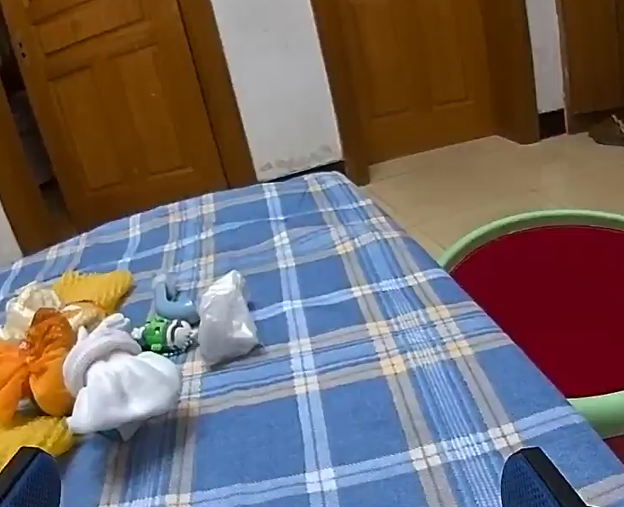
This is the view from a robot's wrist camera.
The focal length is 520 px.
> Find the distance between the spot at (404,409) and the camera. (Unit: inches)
About 9.7 inches.
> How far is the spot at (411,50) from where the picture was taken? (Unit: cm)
About 219.9 centimetres.
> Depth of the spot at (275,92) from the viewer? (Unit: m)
About 1.908 metres.
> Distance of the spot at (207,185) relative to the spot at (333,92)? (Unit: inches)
About 26.2 inches.
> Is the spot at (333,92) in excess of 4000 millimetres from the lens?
Nope.
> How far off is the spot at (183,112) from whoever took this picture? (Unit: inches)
About 81.1 inches.
